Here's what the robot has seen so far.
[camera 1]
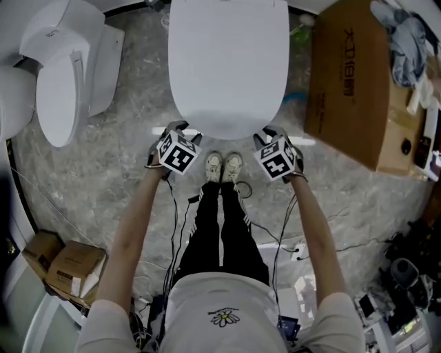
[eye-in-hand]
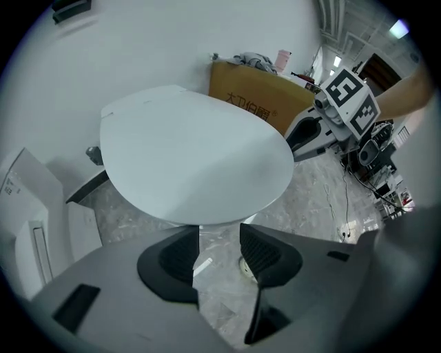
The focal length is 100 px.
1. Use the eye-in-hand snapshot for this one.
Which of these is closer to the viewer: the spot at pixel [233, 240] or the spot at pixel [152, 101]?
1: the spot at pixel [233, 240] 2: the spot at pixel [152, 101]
2
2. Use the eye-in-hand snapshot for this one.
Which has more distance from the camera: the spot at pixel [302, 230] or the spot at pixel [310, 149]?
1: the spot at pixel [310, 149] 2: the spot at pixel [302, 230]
2
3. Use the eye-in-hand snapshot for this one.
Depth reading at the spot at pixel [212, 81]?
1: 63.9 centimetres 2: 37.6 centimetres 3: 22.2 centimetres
1
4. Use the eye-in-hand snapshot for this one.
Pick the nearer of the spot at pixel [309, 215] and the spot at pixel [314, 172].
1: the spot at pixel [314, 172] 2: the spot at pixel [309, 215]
2
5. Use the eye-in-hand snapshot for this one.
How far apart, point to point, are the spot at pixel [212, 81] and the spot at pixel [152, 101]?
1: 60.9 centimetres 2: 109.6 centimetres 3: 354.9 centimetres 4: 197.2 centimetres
1
